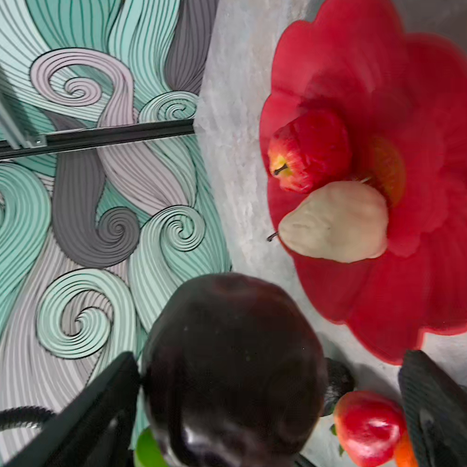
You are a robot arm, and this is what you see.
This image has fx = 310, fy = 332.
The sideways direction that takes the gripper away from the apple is left.
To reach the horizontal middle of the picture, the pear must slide left.
